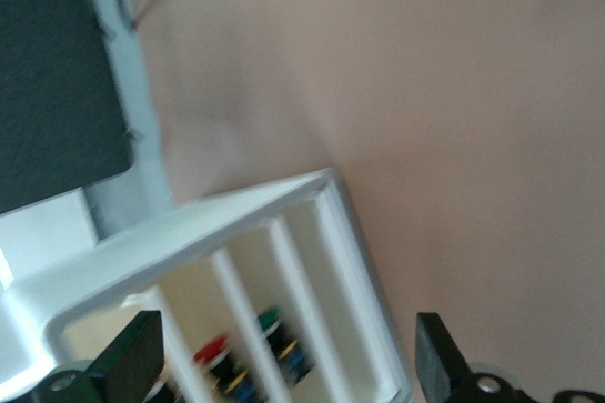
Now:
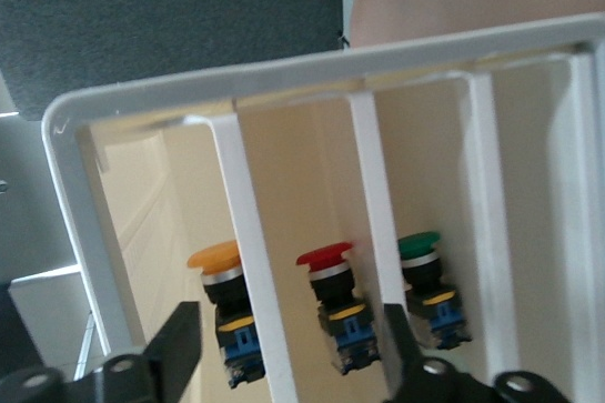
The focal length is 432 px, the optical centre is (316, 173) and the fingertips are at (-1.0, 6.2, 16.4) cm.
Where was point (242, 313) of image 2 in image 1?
out of view
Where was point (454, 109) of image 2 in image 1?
[268, 234]
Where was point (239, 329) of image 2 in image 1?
out of view
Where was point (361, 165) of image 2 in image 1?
[228, 287]
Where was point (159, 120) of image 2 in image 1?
[110, 305]
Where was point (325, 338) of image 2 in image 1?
out of view
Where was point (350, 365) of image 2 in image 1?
out of view
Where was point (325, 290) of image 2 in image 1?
[219, 371]
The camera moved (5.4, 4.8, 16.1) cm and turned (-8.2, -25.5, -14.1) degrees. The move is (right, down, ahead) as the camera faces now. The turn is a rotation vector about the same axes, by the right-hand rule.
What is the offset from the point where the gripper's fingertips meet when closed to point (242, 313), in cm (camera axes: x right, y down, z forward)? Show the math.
Same point in image 1: out of view, so can't triangulate
Depth: about 24.7 cm
Right of the camera = (x - centre x) * depth / focal length = (242 - 316) * 24.7 / 432 = -4.2 cm
Down from the camera = (y - centre y) * depth / focal length = (313 - 173) * 24.7 / 432 = 8.0 cm
From the fingertips = (right, down, depth) - fingertips = (-4.2, 8.0, 24.7) - (-1.0, 6.2, 16.4) = (-3.2, 1.8, 8.3) cm
Would closing now pinch that exact spot? no
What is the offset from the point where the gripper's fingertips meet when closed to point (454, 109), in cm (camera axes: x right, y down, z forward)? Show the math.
Same point in image 1: (268, 234)
Lens distortion: small
Corrected for the turn = (268, 234) rotated by (8.2, 25.5, 14.1) degrees = (457, 183)
Shift in y = 183 - 109 = 74 px
Pixels from centre = 183 - 173 = 10 px
Depth = (focal length * move down - pixels from centre * move ahead) / shift = (432 * 4.8 - 10 * 16.1) / 74 = (2073.6 - 161) / 74 = 1912.6 / 74 = 25.8 cm
Right of the camera = (x - centre x) * depth / focal length = (454 - 316) * 25.8 / 432 = 8.2 cm
Down from the camera = (y - centre y) * depth / focal length = (109 - 173) * 25.8 / 432 = -3.8 cm
From the fingertips = (right, down, depth) - fingertips = (8.2, -3.8, 25.8) - (-1.0, 6.2, 16.4) = (9.2, -10.0, 9.4) cm
Would closing now pinch that exact spot? no
